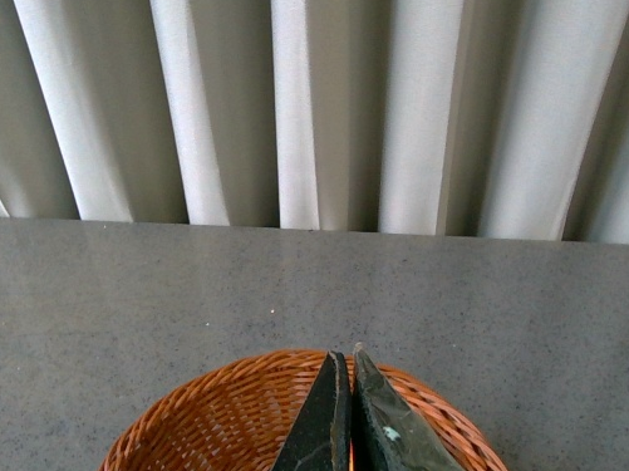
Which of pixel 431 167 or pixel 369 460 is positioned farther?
pixel 431 167

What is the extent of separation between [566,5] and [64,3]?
1.581 ft

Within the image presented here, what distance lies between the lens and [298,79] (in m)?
0.524

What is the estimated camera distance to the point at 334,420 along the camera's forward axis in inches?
2.99

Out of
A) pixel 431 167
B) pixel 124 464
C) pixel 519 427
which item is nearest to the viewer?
pixel 124 464

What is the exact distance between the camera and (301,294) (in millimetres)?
534

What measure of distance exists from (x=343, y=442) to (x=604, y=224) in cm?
65.9

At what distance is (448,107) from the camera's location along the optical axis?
539 millimetres

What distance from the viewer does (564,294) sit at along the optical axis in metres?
0.534

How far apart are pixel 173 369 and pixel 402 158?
1.114ft

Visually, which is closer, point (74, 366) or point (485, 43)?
point (74, 366)

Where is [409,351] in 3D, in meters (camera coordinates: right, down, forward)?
(0.087, 0.106, 0.458)

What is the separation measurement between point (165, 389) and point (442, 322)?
0.268 metres

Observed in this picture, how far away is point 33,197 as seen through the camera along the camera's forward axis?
65.5 cm

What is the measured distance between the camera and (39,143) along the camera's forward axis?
0.624m

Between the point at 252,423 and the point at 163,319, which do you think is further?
the point at 163,319

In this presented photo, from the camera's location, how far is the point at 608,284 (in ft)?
1.808

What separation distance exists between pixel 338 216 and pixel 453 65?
0.219 m

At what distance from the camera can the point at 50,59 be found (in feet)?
1.714

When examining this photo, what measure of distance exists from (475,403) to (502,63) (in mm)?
359

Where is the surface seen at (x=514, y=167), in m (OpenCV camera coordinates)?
(0.229, -0.077, 0.586)

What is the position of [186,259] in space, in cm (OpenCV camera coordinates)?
(-15.3, 2.9, 59.6)

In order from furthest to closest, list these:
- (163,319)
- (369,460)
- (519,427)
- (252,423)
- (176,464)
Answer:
(163,319), (519,427), (252,423), (176,464), (369,460)
